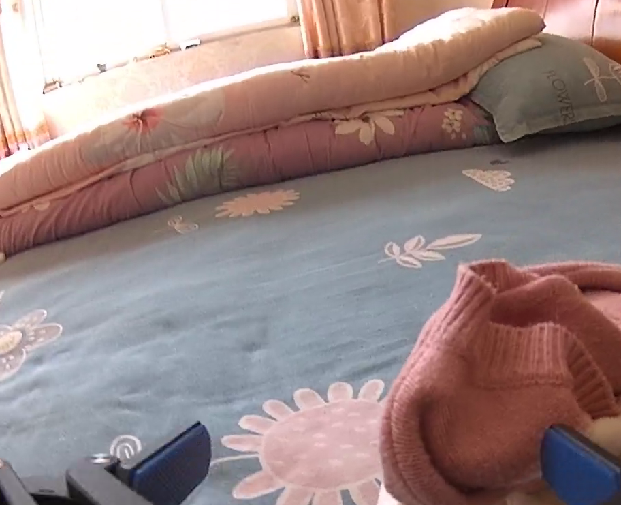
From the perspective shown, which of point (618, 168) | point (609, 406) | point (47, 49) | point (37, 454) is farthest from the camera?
point (47, 49)

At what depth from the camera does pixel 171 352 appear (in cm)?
46.9

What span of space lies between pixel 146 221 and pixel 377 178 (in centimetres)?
44.4

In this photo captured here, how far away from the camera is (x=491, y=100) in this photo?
0.986 metres

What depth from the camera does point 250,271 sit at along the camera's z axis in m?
0.610

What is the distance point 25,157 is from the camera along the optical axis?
977 millimetres

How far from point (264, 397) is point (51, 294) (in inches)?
18.56

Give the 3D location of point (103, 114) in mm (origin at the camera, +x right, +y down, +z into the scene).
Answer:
(-1075, -725, 2406)

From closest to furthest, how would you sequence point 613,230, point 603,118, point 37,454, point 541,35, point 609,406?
point 609,406 < point 37,454 < point 613,230 < point 603,118 < point 541,35

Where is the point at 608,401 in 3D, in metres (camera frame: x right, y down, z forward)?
(0.111, 0.054, 0.160)

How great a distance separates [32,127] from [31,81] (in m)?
0.263

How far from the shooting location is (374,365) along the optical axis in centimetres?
39.5

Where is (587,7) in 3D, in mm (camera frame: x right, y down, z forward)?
(727, -704, 1130)

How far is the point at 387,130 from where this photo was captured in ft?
3.310

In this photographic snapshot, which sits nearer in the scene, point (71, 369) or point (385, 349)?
point (385, 349)

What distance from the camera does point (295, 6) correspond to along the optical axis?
2.435m

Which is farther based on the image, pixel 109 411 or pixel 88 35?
pixel 88 35

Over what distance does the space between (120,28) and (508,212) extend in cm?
244.3

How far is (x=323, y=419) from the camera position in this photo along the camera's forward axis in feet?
1.143

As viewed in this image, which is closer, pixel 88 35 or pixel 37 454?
pixel 37 454

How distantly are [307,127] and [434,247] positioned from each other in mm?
531

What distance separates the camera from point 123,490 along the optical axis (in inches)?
3.21

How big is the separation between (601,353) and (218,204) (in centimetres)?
82.9
